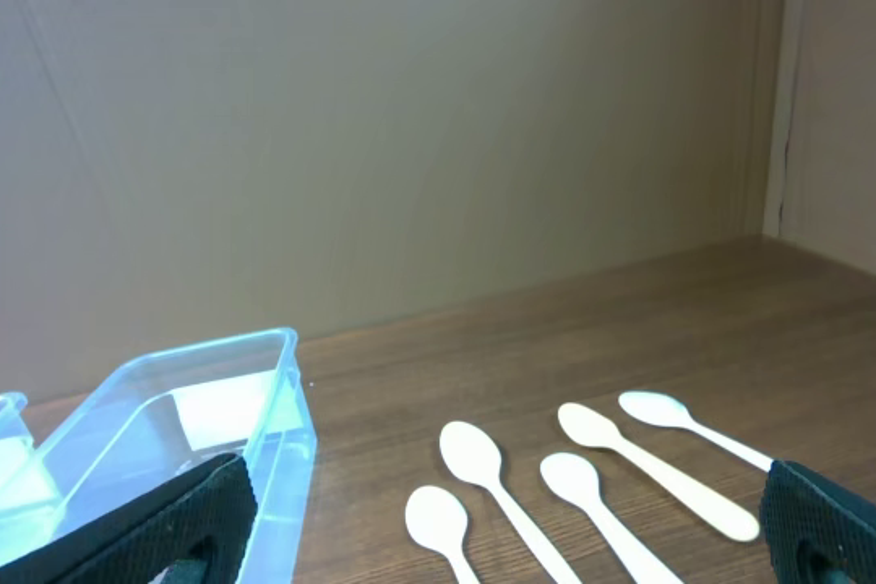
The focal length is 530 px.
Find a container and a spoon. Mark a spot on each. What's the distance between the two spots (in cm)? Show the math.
Container: at (198, 399), depth ≈ 40.6 cm
Spoon: at (592, 430), depth ≈ 39.7 cm
Difference across the image ≈ 30.5 cm
Depth difference = 40.6 - 39.7 = 0.9 cm
Total distance = sqrt(difference across the image^2 + depth difference^2) = sqrt(30.5^2 + 0.9^2) = 30.5 cm
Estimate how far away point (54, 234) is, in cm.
50.8
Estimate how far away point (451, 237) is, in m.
0.614
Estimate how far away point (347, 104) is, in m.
0.532
